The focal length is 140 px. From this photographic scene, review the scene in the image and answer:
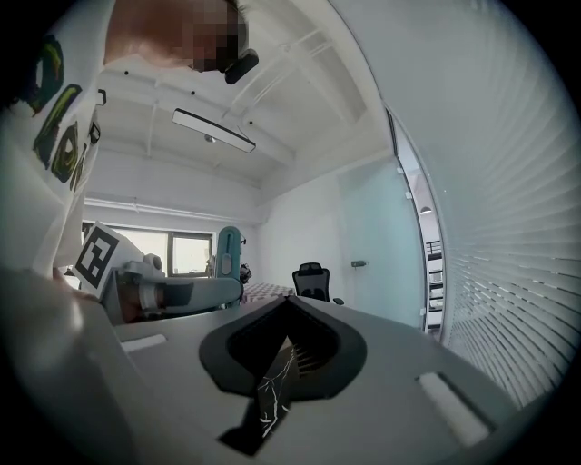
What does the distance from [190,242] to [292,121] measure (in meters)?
3.20

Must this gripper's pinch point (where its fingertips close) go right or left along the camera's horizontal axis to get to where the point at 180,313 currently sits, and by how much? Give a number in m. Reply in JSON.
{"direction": "left", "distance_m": 0.096}

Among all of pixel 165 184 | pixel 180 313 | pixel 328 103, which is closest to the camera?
pixel 180 313

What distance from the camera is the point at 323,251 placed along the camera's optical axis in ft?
7.06

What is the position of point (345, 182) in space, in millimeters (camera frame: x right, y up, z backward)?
(844, 731, -1978)

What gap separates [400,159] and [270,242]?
9.235 ft

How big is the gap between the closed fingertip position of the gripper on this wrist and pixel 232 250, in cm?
8.4

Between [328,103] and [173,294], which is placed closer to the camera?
[173,294]

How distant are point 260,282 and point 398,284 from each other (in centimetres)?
290.1

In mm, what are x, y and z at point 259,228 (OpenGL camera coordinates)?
(-812, 23, -3452)

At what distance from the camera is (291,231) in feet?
8.80

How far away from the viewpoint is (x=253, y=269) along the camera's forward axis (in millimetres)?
3246

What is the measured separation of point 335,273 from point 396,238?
99.0 centimetres

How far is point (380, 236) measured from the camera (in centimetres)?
158.2

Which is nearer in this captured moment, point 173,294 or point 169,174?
point 173,294

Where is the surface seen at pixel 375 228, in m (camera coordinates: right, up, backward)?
(1.112, 0.012, -1.638)

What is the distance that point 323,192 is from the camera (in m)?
2.25

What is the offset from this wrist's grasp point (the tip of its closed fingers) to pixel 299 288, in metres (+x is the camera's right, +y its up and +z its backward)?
(0.124, -0.790, -1.756)

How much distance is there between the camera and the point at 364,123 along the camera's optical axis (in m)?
1.88

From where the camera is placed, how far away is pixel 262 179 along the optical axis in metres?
3.61

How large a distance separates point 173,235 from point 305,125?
344.7cm

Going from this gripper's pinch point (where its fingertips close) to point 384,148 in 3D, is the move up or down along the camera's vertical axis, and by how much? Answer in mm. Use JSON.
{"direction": "up", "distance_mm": 1266}

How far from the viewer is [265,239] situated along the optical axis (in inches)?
127.00

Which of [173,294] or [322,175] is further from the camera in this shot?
[322,175]

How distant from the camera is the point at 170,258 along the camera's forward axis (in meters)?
2.21

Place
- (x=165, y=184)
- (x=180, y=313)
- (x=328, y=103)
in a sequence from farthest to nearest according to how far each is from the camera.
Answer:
(x=165, y=184) → (x=328, y=103) → (x=180, y=313)

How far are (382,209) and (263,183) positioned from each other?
2.90m
